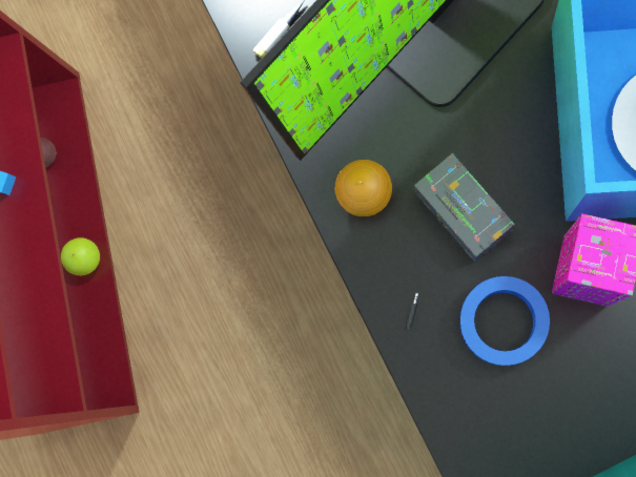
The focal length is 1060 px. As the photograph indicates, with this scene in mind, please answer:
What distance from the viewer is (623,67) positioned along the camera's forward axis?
137.4cm

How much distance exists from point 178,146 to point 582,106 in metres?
1.33

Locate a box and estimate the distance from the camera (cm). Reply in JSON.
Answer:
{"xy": [599, 261], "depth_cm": 115.5}

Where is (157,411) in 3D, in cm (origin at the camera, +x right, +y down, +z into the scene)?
(-34.2, 36.8, 228.4)

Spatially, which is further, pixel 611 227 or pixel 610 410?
pixel 610 410

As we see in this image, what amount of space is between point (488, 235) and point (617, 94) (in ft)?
0.88

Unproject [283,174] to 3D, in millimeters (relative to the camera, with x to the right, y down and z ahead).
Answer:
(-75, -138, 2312)

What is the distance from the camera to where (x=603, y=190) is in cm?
114.4

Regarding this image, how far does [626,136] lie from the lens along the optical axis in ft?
4.43

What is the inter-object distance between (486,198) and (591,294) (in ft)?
0.58

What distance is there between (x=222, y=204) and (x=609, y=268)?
1.29 meters

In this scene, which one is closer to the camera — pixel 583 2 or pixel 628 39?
pixel 583 2

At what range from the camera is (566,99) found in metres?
1.28

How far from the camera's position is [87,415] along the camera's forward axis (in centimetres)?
197.7

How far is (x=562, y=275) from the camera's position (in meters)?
1.23

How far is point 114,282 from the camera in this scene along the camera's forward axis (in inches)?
91.17

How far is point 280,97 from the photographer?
3.582 ft
